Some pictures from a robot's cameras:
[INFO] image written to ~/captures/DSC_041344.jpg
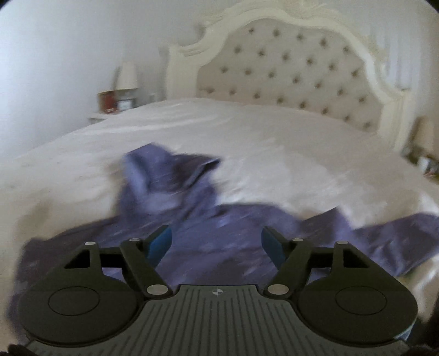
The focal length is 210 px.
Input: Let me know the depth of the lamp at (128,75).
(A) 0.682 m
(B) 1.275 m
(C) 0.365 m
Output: B
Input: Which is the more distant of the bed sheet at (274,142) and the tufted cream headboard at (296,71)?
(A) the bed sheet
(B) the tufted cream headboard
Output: B
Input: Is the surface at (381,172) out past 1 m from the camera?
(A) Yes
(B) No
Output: B
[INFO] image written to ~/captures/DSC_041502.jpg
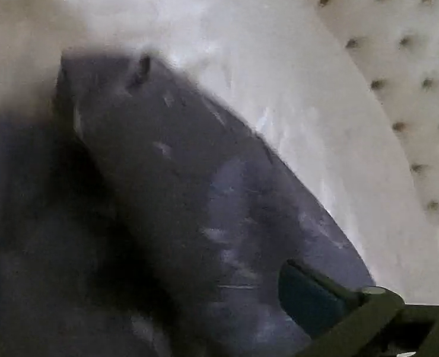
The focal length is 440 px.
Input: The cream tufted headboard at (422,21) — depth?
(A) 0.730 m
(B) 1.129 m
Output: B
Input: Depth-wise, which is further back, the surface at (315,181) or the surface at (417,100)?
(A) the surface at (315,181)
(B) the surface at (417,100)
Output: B
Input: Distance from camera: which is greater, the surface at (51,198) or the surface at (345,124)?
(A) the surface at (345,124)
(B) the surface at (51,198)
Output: A
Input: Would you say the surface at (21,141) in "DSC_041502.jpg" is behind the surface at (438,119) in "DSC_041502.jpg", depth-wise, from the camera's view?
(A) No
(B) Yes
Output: A
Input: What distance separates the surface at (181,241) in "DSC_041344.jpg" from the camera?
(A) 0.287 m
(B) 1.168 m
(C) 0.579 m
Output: A
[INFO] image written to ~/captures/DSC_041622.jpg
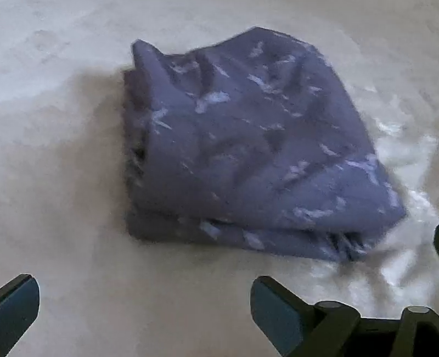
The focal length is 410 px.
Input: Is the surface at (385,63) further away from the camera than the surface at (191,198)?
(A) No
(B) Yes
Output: B
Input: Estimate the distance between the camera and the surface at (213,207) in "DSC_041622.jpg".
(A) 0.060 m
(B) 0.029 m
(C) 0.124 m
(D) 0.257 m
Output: D
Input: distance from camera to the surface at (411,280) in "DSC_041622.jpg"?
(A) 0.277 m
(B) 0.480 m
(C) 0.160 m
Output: A
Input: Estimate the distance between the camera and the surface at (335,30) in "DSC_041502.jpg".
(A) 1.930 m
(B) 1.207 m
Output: B
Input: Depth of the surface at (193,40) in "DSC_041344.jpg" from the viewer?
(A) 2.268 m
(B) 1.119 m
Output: B
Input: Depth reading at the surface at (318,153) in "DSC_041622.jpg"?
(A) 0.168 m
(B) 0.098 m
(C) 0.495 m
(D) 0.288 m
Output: D
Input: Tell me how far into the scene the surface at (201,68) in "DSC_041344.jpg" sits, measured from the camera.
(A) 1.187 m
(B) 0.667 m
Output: A
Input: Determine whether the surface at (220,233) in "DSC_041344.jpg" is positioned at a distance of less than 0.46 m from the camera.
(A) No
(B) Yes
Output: B
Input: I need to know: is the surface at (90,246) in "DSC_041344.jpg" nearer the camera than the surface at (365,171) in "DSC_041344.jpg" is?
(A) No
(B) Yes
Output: B
